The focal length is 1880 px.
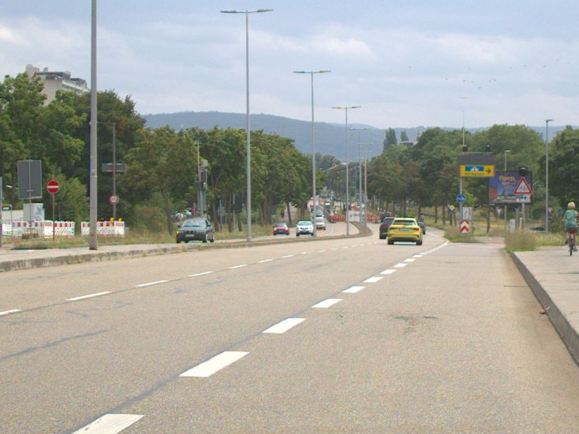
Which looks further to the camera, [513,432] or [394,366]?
[394,366]

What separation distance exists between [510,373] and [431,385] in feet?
4.96

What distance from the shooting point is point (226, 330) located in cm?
2211

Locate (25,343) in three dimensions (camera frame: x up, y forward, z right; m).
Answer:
(-1.30, 19.34, -2.72)

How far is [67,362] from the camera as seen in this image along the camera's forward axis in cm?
1712

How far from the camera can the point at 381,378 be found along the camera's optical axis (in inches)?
650

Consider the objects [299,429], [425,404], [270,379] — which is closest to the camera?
[299,429]

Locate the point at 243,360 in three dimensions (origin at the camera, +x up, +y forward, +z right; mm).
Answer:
(-1353, 17811, -439)

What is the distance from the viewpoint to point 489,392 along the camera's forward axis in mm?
15298

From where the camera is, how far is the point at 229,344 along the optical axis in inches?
790

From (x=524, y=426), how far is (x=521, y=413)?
2.75ft

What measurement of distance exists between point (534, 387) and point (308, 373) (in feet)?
6.79

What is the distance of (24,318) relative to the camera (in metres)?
23.3

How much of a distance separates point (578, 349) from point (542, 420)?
7079mm

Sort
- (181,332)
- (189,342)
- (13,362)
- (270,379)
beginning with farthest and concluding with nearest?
1. (181,332)
2. (189,342)
3. (13,362)
4. (270,379)

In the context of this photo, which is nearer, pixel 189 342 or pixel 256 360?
pixel 256 360

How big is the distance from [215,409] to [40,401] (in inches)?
50.7

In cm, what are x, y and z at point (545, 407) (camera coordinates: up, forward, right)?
(-143, 1424, 194)

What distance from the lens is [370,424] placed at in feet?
42.2

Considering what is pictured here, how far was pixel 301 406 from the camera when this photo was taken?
13.9 meters

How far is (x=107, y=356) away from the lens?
58.9 feet

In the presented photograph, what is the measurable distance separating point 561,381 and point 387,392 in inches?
84.4
